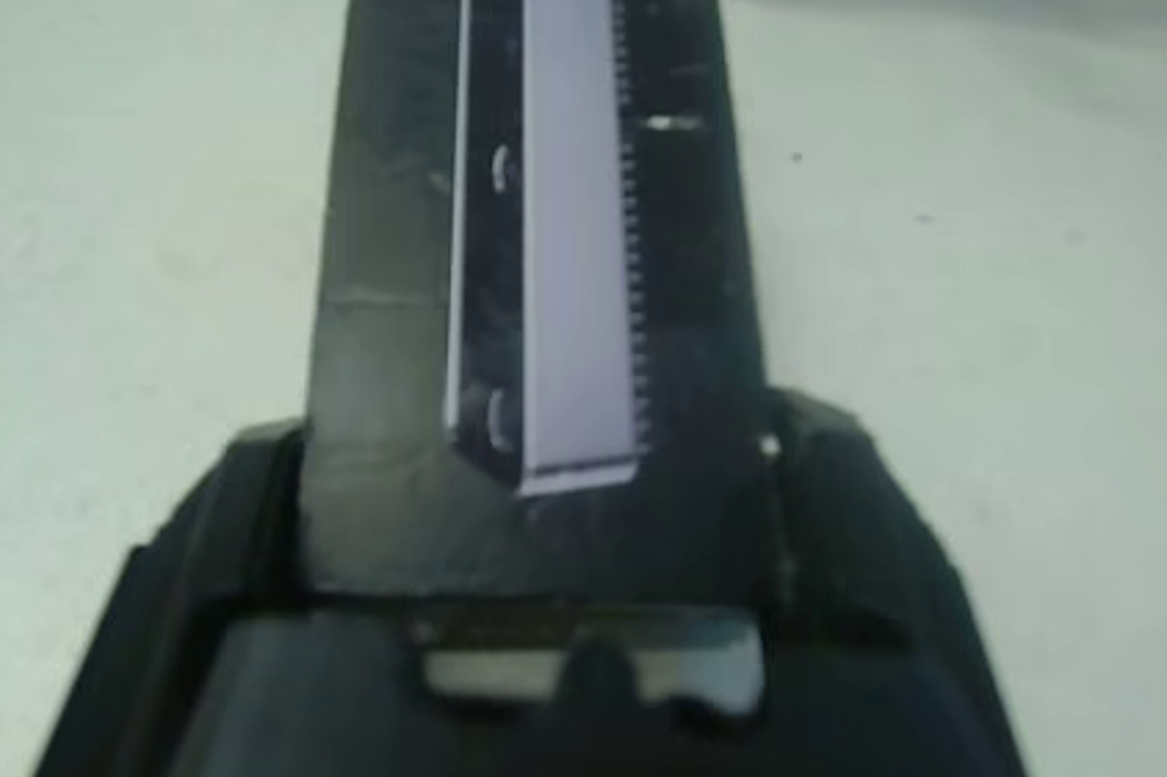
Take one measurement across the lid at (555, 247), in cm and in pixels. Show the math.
True span ≈ 5.4 cm
Edge pixels: (323, 241), (746, 253)
Span in pixels = √((746 - 323)² + (253 - 241)²) = 423 px
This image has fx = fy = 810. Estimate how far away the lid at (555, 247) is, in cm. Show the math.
Distance = focal length · true span / span in pixels = 810 · 5.4 / 423 = 10.3 cm
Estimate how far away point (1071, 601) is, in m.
0.13
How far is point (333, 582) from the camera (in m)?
0.09
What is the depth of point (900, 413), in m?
0.15
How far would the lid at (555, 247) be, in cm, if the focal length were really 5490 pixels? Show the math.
Distance = focal length · true span / span in pixels = 5490 · 5.4 / 423 = 70.1 cm
